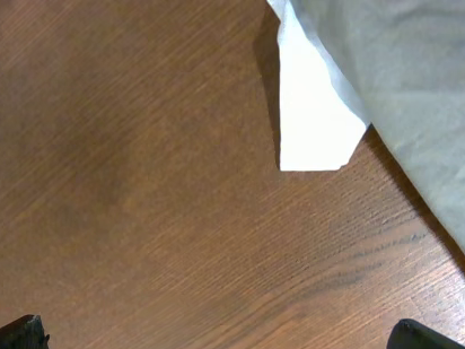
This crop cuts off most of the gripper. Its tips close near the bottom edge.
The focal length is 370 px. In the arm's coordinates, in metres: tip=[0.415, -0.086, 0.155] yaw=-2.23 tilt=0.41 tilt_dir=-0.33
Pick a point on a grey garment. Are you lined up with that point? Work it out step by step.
Grey garment: at (462, 67)
Going straight down, the gripper lands at: (250, 243)
Gap right in the image: about 0.120 m
Gap up in the image: about 0.108 m
Image right, in the arm's axes = (cos(yaw), sin(yaw)) = (cos(-2.23), sin(-2.23)) = (-0.612, -0.790)
Image up, in the arm's axes = (-sin(yaw), cos(yaw)) = (0.790, -0.612)
Move = gap right * image right + gap up * image up = 0.120 * (-0.612, -0.790) + 0.108 * (0.790, -0.612) = (0.012, -0.161) m
New position = tip + move = (0.415, -0.086) + (0.012, -0.161) = (0.427, -0.247) m
Distance to move = sqrt(0.012^2 + (-0.161)^2) = 0.161 m
Lined up (within 0.02 m)? 0.161 >= 0.02, so no
